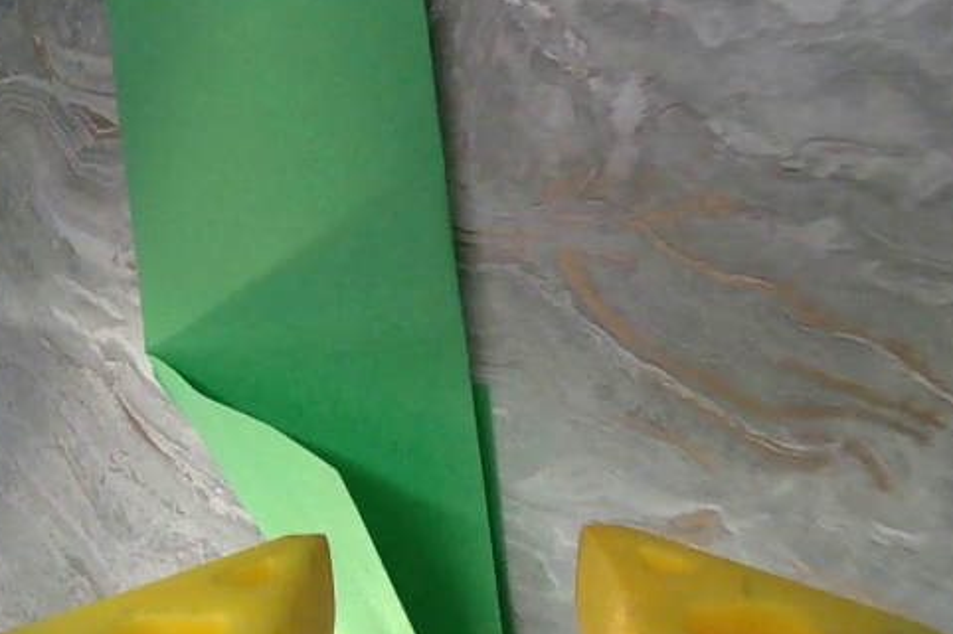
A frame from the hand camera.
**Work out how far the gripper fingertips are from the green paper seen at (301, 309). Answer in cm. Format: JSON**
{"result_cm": 8.6}

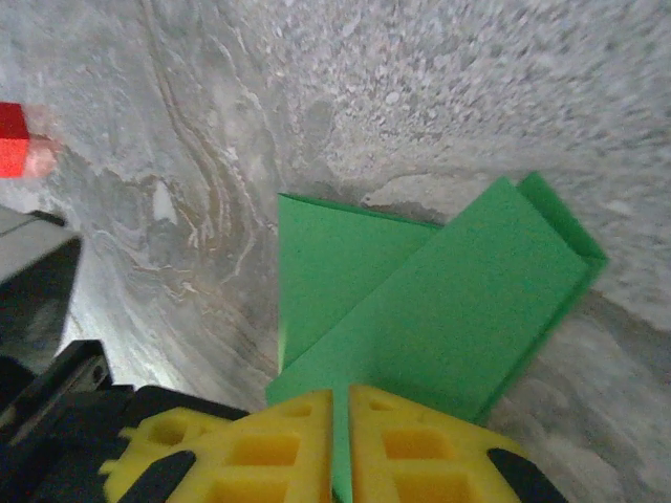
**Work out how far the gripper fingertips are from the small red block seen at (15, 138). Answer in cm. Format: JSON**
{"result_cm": 34.5}

